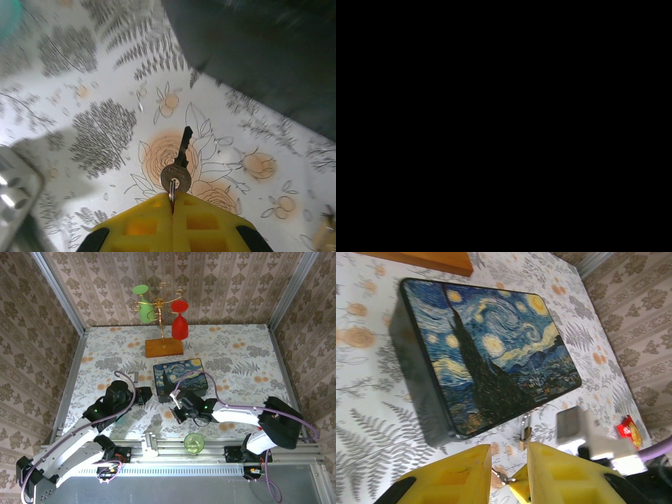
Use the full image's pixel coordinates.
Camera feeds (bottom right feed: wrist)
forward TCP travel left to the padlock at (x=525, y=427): 18.2 centimetres
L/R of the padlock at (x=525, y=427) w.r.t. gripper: right
